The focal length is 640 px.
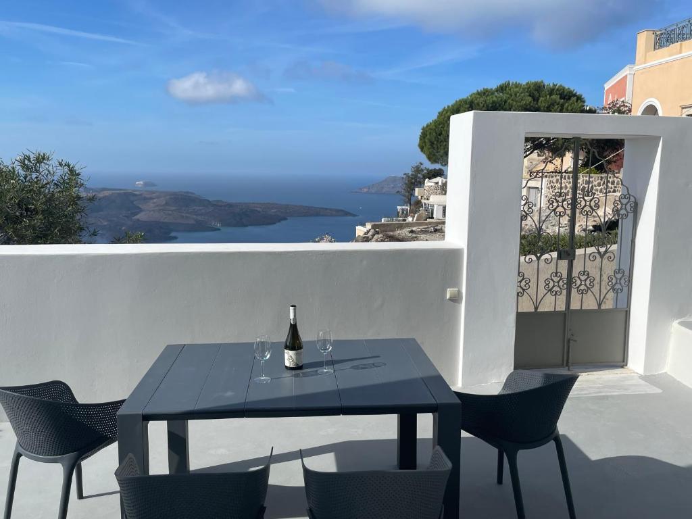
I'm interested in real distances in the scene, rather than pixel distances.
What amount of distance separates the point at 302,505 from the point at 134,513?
4.35 ft

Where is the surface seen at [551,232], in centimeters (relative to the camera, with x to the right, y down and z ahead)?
(175, -23, 543)

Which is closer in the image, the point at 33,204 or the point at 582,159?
the point at 582,159

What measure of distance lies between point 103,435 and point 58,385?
0.52 m

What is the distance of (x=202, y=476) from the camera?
2.14m

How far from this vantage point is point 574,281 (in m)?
5.43

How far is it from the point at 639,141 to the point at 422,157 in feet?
96.1

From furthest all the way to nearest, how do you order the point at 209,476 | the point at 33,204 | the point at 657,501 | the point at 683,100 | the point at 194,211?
1. the point at 194,211
2. the point at 683,100
3. the point at 33,204
4. the point at 657,501
5. the point at 209,476

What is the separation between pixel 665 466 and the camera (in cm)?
380

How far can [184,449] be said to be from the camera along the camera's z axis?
328 cm

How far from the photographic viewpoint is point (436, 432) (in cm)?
272

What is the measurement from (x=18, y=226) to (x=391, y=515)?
8743 mm

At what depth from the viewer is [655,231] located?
5227 mm

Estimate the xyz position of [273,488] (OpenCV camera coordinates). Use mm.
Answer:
(-398, 1254, 3492)

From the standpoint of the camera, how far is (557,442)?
3113 millimetres

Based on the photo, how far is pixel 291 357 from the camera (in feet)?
10.0

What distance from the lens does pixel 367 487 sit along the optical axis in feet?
7.07

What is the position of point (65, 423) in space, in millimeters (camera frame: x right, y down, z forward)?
(-1251, 730, 2840)

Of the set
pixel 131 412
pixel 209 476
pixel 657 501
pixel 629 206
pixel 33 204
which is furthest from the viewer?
pixel 33 204

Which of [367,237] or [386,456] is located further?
[367,237]

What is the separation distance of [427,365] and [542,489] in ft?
3.52

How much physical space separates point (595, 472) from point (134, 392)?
2.64m

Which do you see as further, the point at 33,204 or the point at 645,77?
the point at 645,77
